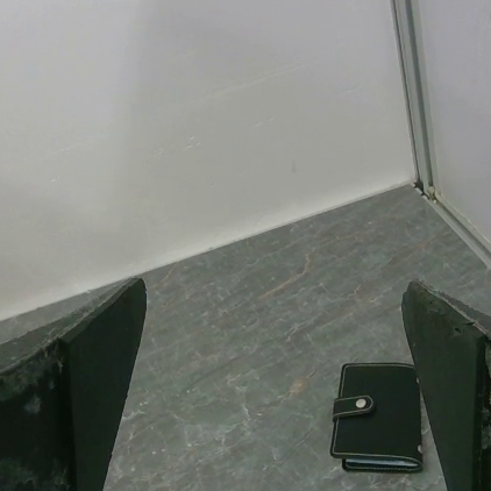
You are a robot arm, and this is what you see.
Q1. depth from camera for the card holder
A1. Approximately 43.5 cm.

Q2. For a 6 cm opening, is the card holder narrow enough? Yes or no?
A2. No.

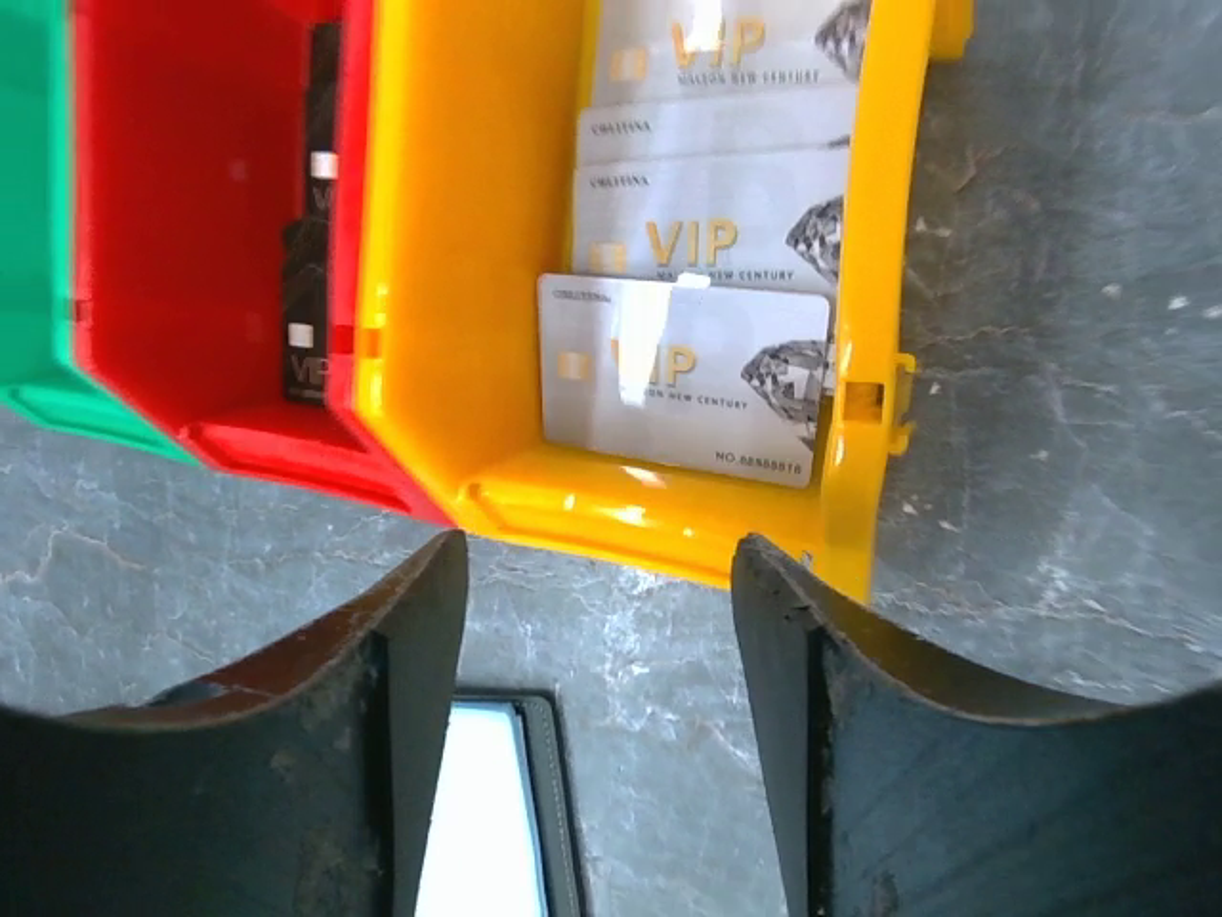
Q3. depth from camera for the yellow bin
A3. Approximately 18.5 cm.

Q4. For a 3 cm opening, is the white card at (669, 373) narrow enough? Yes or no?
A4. No.

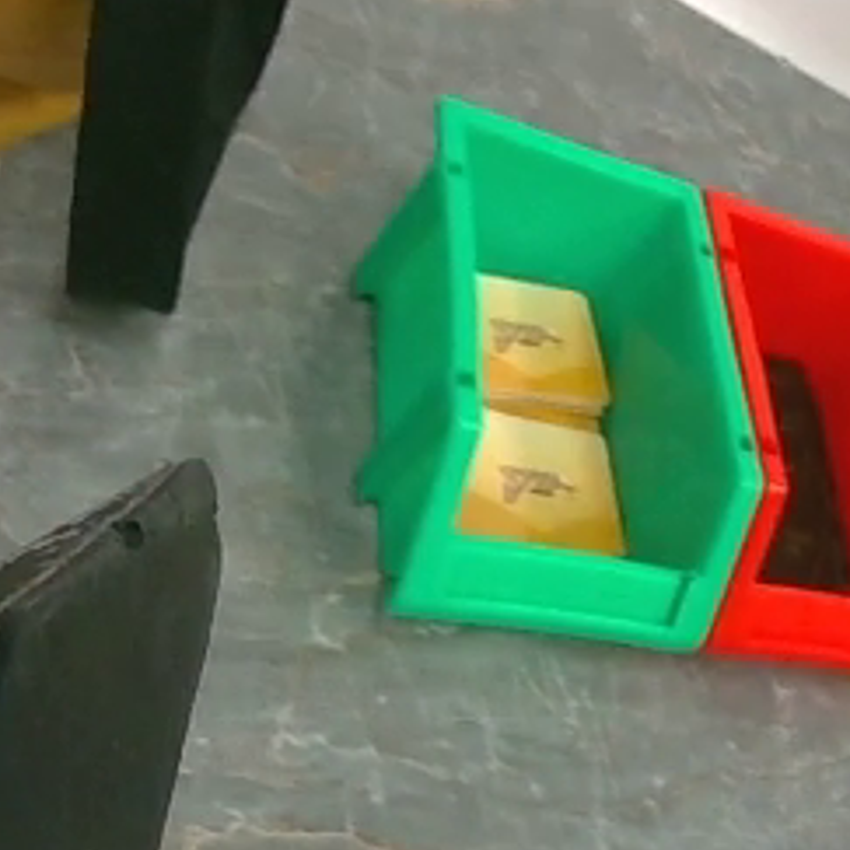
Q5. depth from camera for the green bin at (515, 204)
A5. Approximately 53.5 cm.

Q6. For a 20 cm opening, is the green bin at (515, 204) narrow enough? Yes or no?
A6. Yes.

